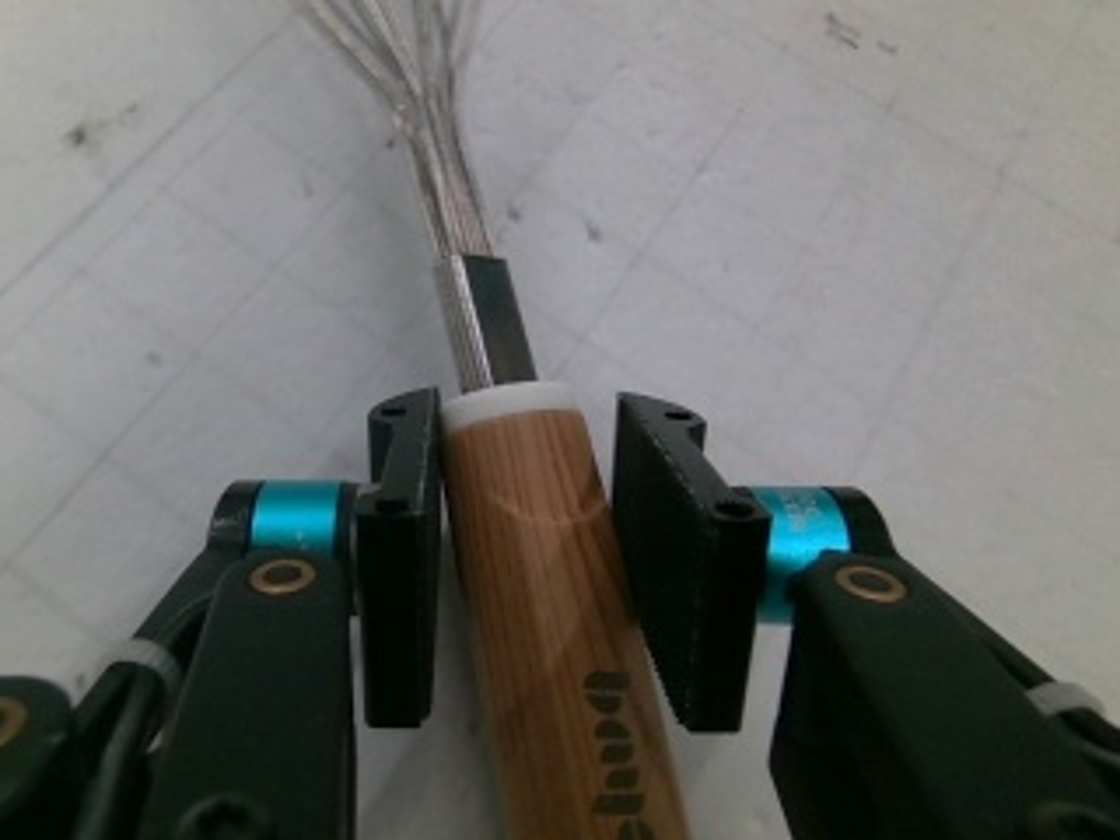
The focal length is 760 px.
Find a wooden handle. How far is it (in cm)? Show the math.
Position in the image: (561, 656)
Opposite edges: (473, 636), (627, 605)
Size in the image = √((627 - 473)² + (636 - 605)²) = 157 px
Actual size ≈ 1.7 cm
Depth = focal length × actual size / size in the image = 760 × 1.7 / 157 = 8.2 cm
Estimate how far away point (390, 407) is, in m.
0.092
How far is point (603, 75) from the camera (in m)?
0.143
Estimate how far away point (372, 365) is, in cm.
11.7
